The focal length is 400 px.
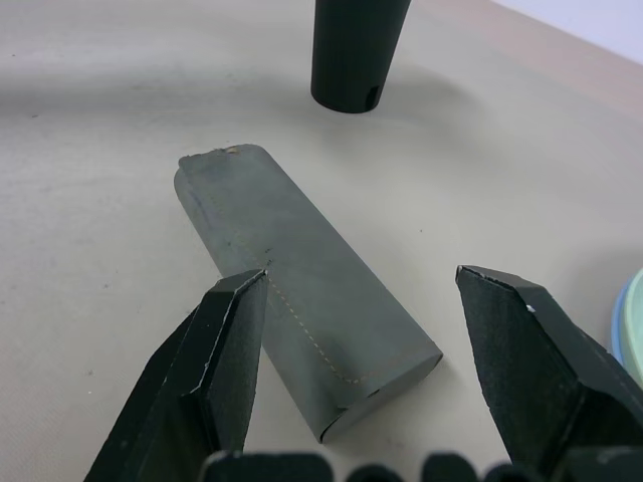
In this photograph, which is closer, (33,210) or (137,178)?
(33,210)

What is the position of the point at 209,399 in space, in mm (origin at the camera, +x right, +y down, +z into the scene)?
(-17, 24, 61)

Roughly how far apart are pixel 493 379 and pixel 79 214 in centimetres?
20.0

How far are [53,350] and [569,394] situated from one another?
16.6cm

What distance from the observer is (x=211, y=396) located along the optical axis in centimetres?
6.2

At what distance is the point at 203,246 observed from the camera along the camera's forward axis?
0.656ft

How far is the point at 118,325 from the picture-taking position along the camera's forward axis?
0.529 feet

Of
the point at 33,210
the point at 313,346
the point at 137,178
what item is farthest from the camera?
the point at 137,178

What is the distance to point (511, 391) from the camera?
76 mm

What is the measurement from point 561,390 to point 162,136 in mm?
254

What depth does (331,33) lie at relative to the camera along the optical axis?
0.279 metres

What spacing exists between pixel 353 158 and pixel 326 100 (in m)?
0.070

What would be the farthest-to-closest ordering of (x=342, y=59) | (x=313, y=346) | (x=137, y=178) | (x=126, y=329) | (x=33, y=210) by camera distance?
(x=342, y=59)
(x=137, y=178)
(x=33, y=210)
(x=126, y=329)
(x=313, y=346)

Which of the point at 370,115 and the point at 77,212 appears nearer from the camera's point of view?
the point at 77,212

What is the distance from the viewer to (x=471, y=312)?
99 millimetres

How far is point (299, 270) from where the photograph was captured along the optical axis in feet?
0.522

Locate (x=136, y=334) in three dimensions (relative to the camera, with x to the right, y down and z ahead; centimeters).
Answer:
(-7.3, 3.8, 16.0)

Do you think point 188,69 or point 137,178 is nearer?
point 137,178

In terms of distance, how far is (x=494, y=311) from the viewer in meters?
0.084

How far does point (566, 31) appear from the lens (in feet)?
1.678

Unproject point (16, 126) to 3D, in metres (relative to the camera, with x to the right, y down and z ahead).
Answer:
(-0.183, -0.071, 0.238)

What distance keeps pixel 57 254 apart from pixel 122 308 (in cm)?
4.4

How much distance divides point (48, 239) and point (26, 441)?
0.093 metres
